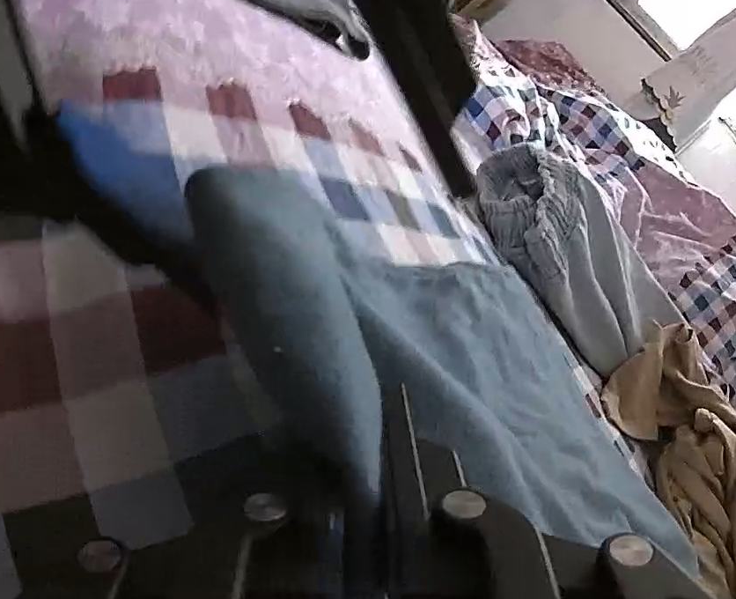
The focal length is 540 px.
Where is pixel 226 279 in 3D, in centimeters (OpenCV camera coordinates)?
(-3.0, -0.4, 11.1)

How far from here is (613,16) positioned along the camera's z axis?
1.314 m

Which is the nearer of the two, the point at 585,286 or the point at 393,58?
the point at 393,58

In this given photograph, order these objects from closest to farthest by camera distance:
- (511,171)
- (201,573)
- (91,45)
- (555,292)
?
(201,573) → (91,45) → (555,292) → (511,171)

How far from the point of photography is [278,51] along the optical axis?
0.825ft

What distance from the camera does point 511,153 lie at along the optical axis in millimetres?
559

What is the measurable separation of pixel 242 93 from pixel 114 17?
6.3 centimetres

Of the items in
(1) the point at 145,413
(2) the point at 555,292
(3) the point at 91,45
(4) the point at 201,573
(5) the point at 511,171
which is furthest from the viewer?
(5) the point at 511,171

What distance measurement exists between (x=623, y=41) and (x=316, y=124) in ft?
4.788

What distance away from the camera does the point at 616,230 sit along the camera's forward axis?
53.0 cm

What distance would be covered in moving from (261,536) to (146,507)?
5.3 centimetres

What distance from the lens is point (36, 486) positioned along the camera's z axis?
10.2cm

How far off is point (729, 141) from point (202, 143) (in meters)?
1.486

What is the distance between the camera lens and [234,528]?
0.076m

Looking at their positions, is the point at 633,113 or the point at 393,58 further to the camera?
the point at 633,113

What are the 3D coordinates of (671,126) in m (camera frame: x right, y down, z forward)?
(0.755, -0.414, 1.140)

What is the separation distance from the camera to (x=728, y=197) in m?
1.181

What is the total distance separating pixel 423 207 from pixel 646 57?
4.604ft

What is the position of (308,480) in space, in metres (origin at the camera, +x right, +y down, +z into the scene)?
(-0.010, 0.032, 0.090)

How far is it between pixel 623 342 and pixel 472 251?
11.44 inches

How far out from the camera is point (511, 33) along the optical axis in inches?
57.73

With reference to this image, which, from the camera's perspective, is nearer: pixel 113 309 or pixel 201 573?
pixel 201 573

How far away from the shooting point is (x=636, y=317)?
52.4cm
